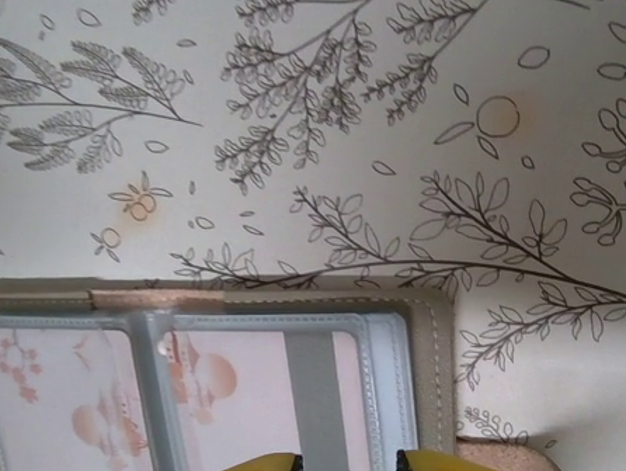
Identify the one closer to the camera: the point at (505, 160) or the point at (212, 229).
the point at (505, 160)
Identify the one closer to the camera: the point at (268, 151) or the point at (587, 55).
the point at (587, 55)
From this vantage point, how far off is the point at (549, 325)? Roughly is fine.
12 centimeters
Determine the distance from the point at (451, 92) to the point at (505, 160). Roughly is fine.
2 centimeters
For the log: distance between the point at (549, 325) and the point at (587, 55)? Roughly is fine.
6 centimeters
depth of the point at (487, 159)
Roughly is fine.
12 centimeters
Checking: how far is the point at (212, 229) from the point at (487, 159)? Roughly is fine.
7 centimeters
Please tell me the depth of the point at (451, 92) as seen from the camera. Roughly is fine.
12 centimeters
